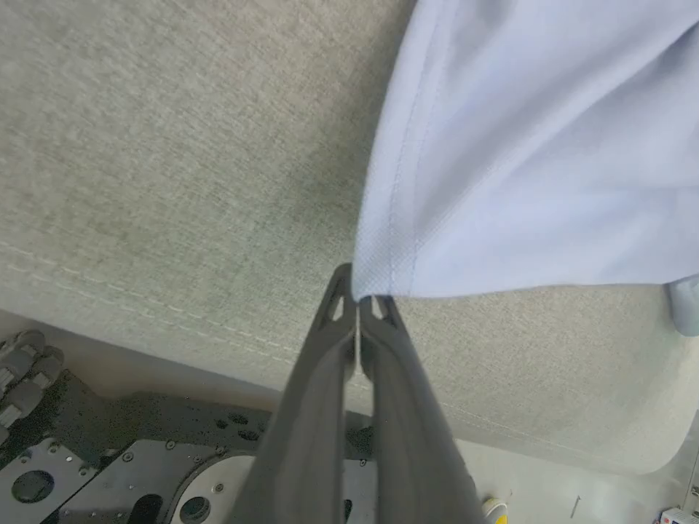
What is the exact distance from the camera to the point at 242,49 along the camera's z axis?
103 millimetres

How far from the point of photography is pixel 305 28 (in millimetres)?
109

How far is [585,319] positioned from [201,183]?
0.805ft

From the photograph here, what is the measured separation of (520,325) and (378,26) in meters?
0.168

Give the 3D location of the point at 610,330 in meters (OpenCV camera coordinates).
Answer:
(0.187, 0.049, 0.254)

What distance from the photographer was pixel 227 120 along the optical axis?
0.107 meters

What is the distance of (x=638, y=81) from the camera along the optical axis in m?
0.183

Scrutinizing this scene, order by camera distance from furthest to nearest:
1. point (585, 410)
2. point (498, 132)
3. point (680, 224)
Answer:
point (585, 410)
point (680, 224)
point (498, 132)

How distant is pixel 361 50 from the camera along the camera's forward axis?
12.0 centimetres

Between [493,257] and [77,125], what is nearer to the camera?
[77,125]

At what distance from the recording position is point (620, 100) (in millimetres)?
179

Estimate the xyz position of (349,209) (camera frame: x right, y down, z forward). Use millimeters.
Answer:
(0, -20, 134)

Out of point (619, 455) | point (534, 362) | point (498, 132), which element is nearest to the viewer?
point (498, 132)

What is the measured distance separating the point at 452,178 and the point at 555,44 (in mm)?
85

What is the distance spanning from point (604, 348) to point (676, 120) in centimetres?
15.6

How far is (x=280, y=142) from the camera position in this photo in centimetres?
11.6

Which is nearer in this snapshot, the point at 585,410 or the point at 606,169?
the point at 606,169

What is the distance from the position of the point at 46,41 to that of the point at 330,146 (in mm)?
82

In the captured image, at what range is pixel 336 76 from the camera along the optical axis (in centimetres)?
11.8

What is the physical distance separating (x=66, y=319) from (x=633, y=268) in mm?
302

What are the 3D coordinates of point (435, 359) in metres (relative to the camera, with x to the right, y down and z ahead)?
(0.042, 0.048, 0.179)

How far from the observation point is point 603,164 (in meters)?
0.180

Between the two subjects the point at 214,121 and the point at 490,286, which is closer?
the point at 214,121
